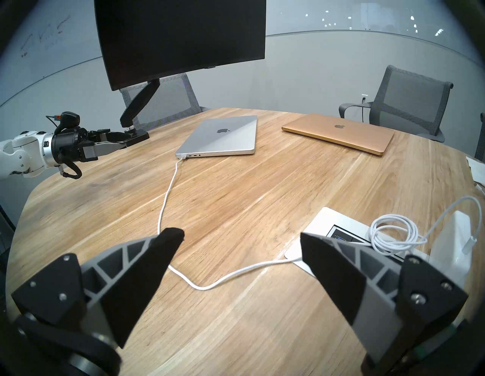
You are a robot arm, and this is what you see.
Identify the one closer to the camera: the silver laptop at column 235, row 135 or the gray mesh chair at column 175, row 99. the silver laptop
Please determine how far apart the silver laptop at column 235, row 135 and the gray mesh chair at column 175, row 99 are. roughly 85.5 centimeters
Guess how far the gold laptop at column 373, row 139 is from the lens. roughly 46.1 centimeters
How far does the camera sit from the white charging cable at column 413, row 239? roughly 19.7 centimeters
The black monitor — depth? roughly 47.4 centimeters
